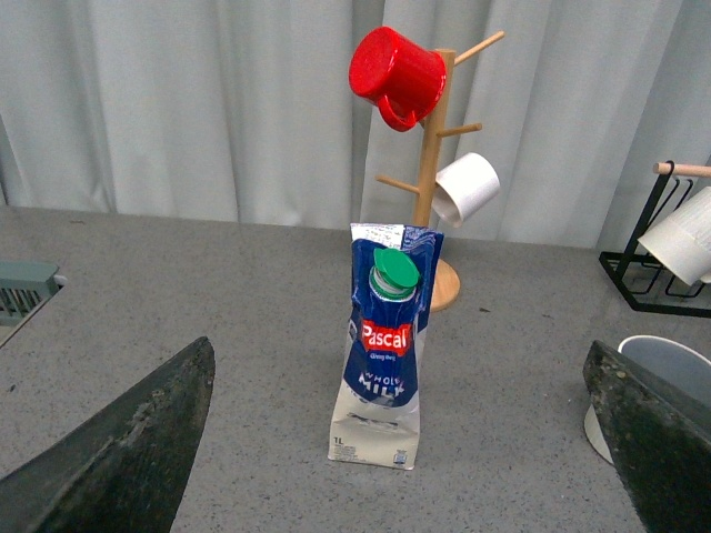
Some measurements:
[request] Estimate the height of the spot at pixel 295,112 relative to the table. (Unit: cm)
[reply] 18.1
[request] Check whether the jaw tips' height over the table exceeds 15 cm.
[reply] yep
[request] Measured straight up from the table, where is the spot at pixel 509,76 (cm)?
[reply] 25.0
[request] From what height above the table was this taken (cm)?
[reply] 34.4
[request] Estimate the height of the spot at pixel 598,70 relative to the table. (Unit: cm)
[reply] 26.3
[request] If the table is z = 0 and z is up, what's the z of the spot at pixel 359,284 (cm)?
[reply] 18.1
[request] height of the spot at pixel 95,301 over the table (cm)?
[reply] 0.0
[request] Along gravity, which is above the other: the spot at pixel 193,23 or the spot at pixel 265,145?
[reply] spot at pixel 193,23
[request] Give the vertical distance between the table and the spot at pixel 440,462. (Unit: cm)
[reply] 0.0
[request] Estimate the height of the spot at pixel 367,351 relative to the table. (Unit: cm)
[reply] 14.9
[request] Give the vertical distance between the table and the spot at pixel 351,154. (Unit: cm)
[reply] 12.7
